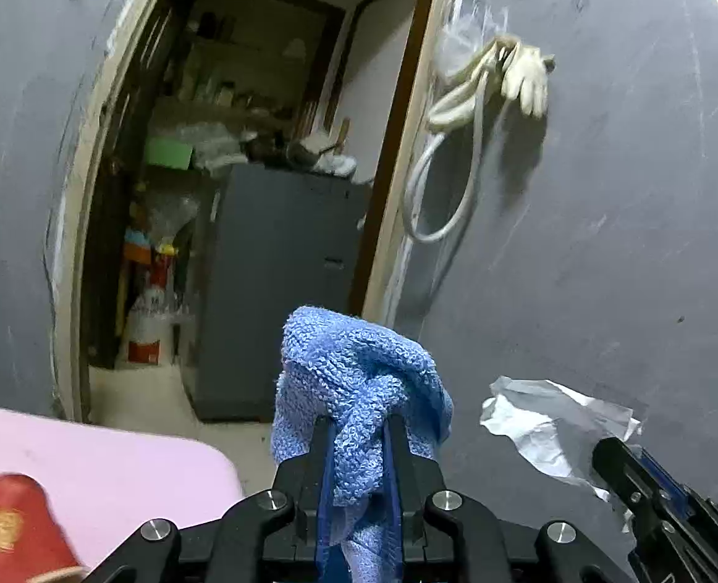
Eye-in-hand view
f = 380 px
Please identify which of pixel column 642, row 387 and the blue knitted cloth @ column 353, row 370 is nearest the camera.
The blue knitted cloth @ column 353, row 370 is nearer the lens.
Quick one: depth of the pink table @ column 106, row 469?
About 22.4 cm.
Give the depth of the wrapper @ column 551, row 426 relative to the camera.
Close to 15.1 cm.
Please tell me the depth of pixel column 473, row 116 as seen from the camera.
I'd estimate 74.5 cm.
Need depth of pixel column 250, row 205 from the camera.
Depth: 106.9 cm.
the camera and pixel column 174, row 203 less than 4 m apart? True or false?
True
